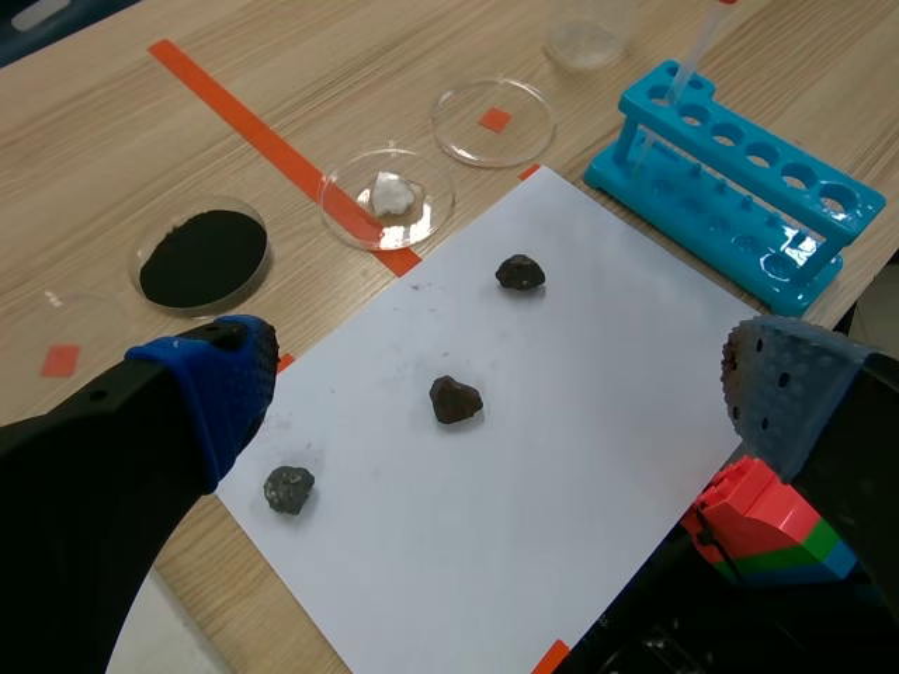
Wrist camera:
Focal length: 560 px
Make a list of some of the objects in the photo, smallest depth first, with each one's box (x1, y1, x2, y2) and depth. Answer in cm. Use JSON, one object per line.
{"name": "dark rock", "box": [264, 466, 315, 515], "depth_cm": 26.7}
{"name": "plastic pipette", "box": [634, 0, 737, 174], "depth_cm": 27.2}
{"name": "dark rock", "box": [430, 376, 483, 424], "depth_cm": 29.0}
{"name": "white paper sheet", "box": [218, 168, 753, 674], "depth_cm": 29.0}
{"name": "dark rock", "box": [496, 254, 546, 291], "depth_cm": 32.7}
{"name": "petri dish", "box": [0, 291, 133, 424], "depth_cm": 32.8}
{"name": "blue test tube rack", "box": [584, 60, 886, 316], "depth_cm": 34.6}
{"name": "black powder", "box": [139, 211, 267, 309], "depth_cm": 35.1}
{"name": "petri dish", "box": [128, 197, 273, 317], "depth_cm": 35.2}
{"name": "petri dish", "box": [319, 146, 455, 250], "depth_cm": 36.1}
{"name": "white chunk", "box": [371, 171, 414, 216], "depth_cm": 36.1}
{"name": "petri dish", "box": [431, 77, 556, 167], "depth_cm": 41.0}

